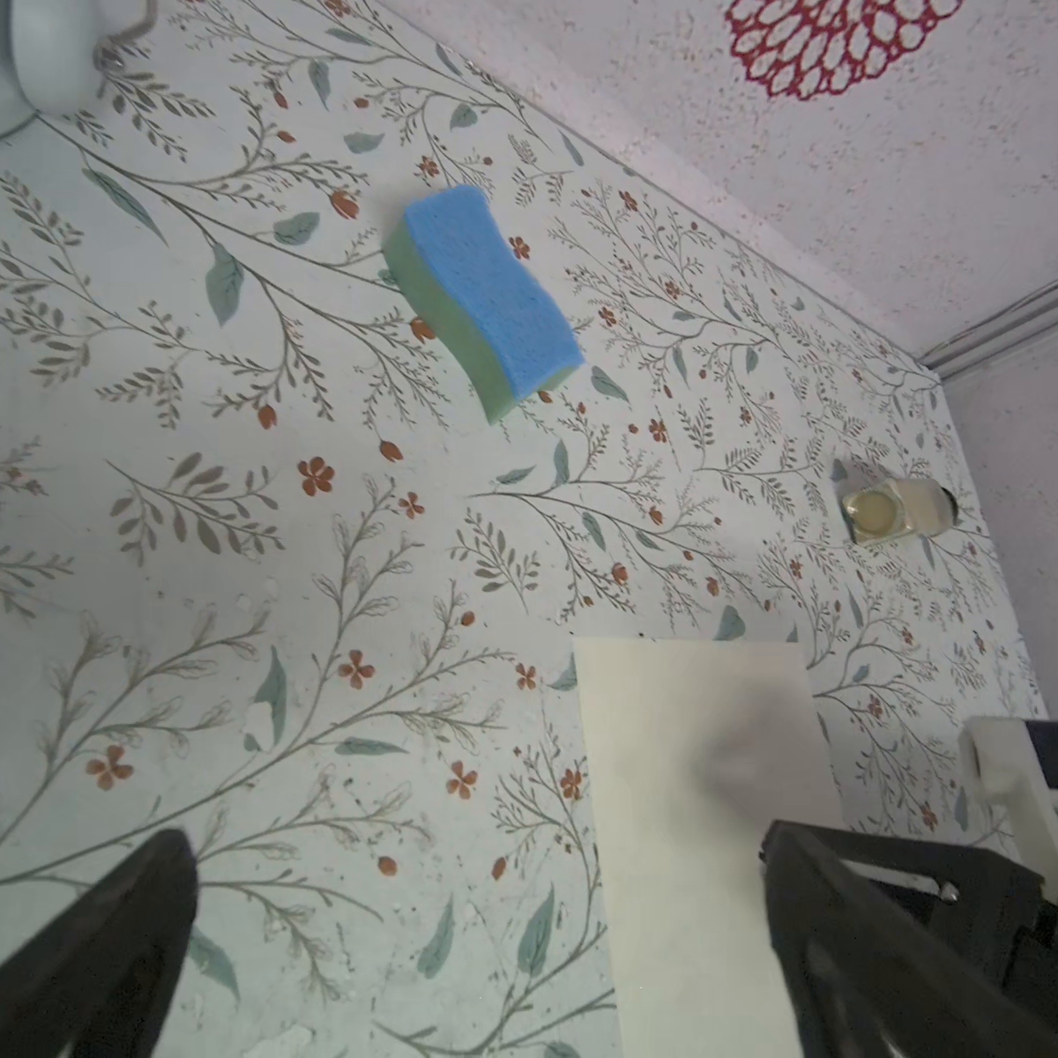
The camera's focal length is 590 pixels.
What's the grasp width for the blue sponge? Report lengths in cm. About 5.9cm
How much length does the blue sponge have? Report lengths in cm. About 10.7cm
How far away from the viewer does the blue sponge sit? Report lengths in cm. About 29.9cm
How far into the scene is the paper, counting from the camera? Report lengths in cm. About 32.6cm
